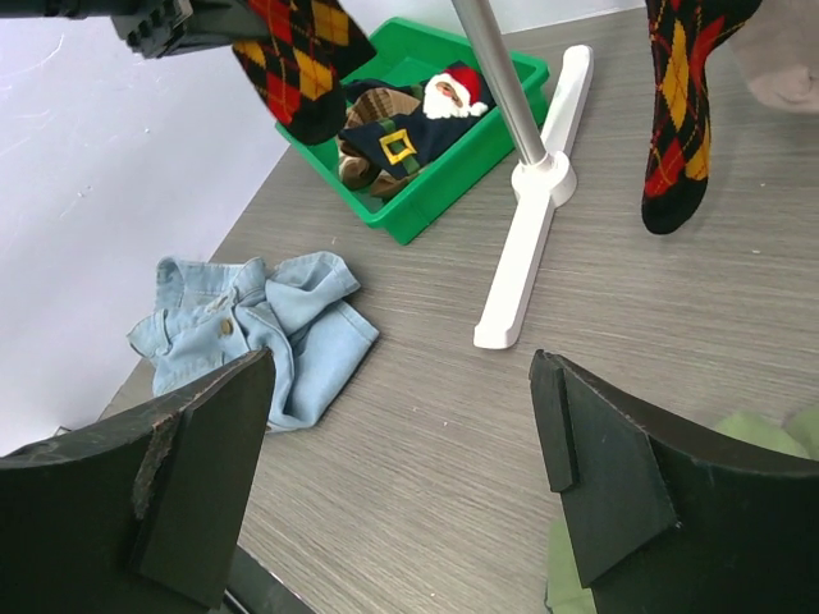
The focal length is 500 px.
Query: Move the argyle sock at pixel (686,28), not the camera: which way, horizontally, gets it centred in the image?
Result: left
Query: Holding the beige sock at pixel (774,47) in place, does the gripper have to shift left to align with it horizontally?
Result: No
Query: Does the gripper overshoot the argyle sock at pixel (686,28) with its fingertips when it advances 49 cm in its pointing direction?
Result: Yes
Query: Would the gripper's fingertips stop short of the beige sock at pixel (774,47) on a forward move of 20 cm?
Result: Yes
